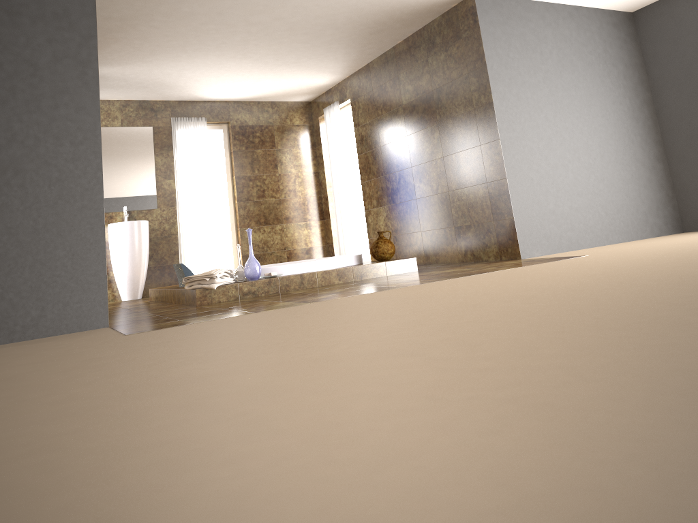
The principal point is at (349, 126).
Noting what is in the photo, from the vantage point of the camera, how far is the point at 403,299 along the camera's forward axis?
2.92 meters

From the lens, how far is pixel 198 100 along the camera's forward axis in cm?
807

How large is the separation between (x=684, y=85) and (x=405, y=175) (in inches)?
122

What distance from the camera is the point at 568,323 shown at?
1.66 metres

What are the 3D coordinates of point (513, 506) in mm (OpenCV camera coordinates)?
(173, 401, 621)

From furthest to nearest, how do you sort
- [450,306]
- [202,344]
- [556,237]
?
[556,237] > [450,306] > [202,344]

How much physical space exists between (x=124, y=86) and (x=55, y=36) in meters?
3.42

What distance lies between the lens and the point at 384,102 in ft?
23.1

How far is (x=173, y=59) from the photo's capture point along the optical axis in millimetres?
6379

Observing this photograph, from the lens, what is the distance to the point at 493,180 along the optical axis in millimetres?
5407

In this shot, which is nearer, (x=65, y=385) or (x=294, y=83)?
(x=65, y=385)

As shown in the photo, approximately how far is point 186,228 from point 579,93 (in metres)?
4.98

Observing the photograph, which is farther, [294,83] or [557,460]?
[294,83]

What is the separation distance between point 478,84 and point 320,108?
11.2 ft

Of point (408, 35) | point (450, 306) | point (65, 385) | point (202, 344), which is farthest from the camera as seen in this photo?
point (408, 35)

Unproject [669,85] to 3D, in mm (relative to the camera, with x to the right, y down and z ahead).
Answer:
(3453, -439, 6355)

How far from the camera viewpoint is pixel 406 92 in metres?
6.64

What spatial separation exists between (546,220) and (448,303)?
3.14 metres

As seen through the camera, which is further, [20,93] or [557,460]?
[20,93]

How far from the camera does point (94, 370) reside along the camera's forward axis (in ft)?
6.26

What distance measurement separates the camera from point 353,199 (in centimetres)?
845

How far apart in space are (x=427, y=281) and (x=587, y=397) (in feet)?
9.86

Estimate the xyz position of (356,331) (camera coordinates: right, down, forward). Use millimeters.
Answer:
(27, 710, 2029)
